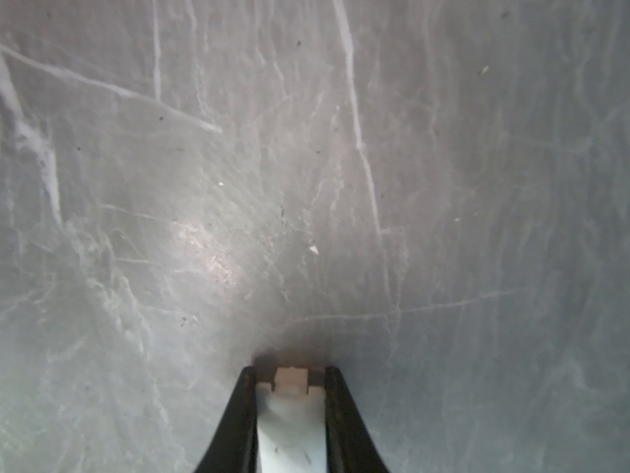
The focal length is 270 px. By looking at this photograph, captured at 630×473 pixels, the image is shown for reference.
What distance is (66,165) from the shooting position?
8.0 cm

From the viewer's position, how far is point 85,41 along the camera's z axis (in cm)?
7.2

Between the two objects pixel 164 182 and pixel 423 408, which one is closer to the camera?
pixel 164 182

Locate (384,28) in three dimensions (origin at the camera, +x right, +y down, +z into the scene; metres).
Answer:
(0.019, -0.055, 0.075)

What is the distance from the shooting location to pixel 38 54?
0.238 ft

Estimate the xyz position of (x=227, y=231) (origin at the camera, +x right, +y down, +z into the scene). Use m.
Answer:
(-0.030, -0.002, 0.087)

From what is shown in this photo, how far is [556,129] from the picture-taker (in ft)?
0.273

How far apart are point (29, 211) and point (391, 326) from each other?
0.129 metres

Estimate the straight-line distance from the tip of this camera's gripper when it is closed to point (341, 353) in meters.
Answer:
0.019

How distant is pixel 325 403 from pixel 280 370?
0.018 metres

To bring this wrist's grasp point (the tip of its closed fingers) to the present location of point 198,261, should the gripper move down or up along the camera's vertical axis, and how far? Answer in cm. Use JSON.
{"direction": "up", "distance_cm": 4.0}

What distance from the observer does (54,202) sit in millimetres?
82

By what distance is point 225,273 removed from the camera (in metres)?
0.090

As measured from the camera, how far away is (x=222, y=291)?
0.091m

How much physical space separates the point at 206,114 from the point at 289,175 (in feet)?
0.101

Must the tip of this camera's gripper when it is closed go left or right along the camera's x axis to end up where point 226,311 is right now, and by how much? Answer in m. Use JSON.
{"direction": "left", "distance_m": 0.024}

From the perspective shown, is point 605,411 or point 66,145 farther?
point 605,411

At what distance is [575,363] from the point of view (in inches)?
4.01

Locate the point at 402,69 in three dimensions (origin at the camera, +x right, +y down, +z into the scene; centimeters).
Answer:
(2.5, -4.6, 7.8)

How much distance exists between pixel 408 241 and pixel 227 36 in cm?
8.0

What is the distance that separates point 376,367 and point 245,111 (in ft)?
0.307

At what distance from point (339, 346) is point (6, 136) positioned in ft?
0.419

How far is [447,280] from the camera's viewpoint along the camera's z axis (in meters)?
0.093

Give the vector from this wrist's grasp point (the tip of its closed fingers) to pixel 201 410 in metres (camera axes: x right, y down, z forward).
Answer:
(-0.037, 0.016, 0.007)
